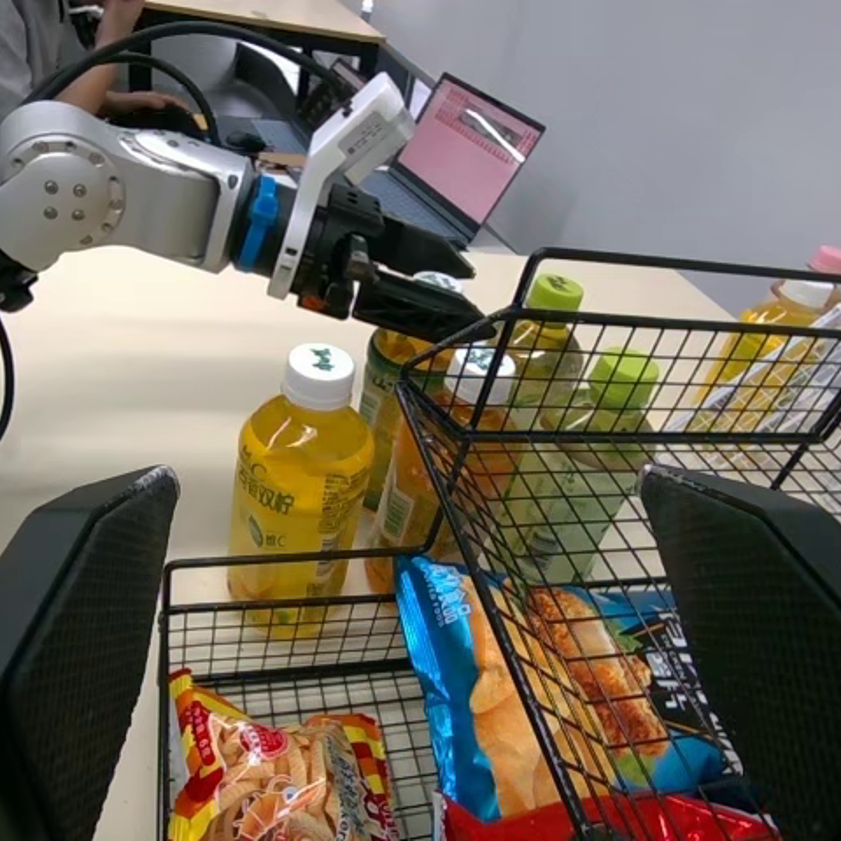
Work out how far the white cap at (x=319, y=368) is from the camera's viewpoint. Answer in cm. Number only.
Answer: 29.8
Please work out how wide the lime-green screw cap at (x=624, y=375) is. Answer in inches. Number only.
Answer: 1.3
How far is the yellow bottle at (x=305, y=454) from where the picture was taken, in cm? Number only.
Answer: 30.6
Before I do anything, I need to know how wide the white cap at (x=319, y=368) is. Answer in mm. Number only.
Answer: 30
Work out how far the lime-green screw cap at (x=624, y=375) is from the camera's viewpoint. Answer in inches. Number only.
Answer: 13.7
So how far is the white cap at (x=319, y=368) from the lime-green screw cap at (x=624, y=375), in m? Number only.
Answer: 0.160
